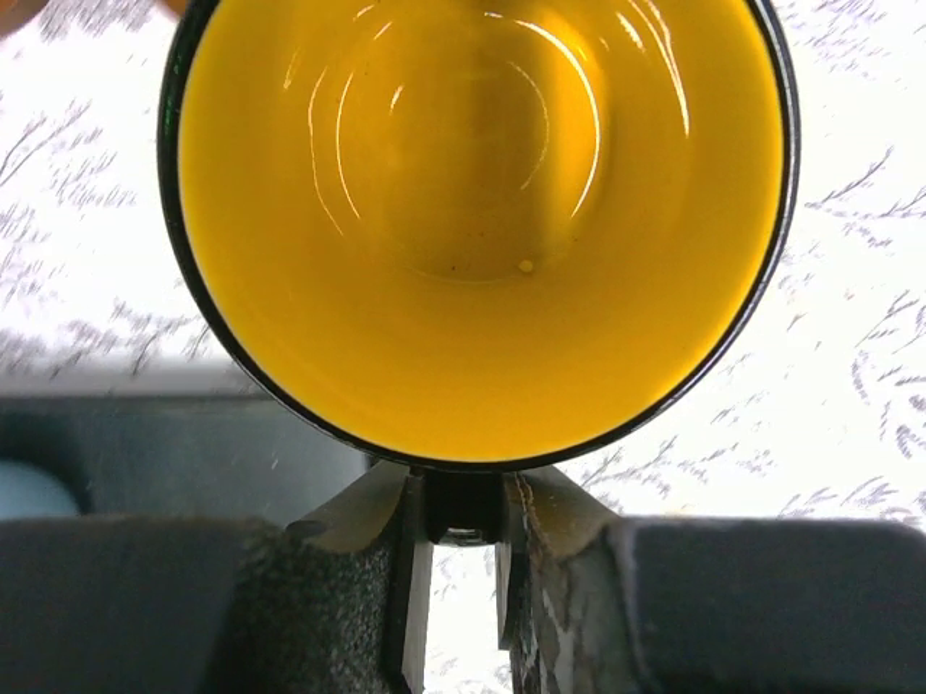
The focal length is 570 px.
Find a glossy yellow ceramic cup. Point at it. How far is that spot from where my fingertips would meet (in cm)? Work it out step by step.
Where the fingertips would meet: pixel (465, 424), depth ≈ 14.9 cm
Glossy yellow ceramic cup: pixel (479, 217), depth ≈ 15.0 cm
Ahead = object depth − fingertip depth = 15.0 − 14.9 = 0.1 cm
Right of the fingertips ≈ 0.4 cm
Down from the fingertips ≈ -5.5 cm
Distance = √(ahead² + right² + down²) = √(0.1² + 0.4² + (-5.5)²) = 5.5 cm
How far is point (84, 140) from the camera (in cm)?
21.1
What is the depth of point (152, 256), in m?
0.23
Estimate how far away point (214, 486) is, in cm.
25.3
